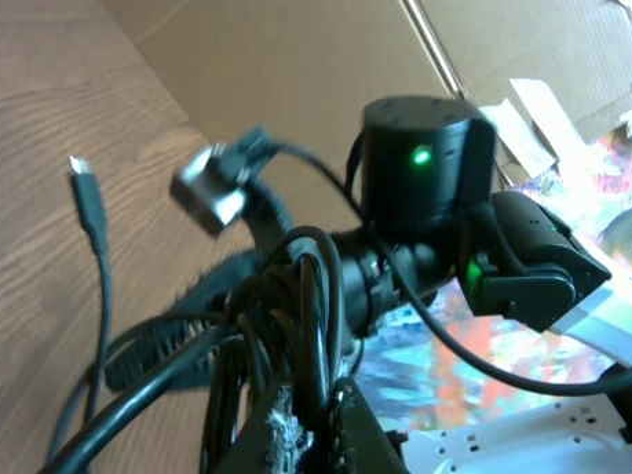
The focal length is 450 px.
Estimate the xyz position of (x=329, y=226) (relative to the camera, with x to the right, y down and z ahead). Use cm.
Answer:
(2.9, -2.2, 95.1)

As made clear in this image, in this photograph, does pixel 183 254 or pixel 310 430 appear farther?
pixel 183 254

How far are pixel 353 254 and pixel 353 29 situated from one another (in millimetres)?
638

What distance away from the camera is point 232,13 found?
773 mm

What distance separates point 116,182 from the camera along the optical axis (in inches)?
21.82

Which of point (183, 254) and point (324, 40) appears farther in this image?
point (324, 40)

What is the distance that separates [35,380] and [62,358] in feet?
0.10

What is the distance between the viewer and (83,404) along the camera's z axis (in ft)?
1.21

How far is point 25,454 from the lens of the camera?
31.1cm

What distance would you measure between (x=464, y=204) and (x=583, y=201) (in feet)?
2.62

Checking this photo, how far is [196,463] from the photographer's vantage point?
43.6cm

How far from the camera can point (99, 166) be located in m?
0.55

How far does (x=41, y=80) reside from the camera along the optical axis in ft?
1.74

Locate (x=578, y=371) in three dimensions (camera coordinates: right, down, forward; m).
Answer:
(0.639, 0.327, 1.069)

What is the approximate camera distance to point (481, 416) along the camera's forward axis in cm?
114.0

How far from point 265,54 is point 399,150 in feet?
2.12

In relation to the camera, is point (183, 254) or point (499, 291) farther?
point (183, 254)

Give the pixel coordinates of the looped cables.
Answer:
(292, 299)
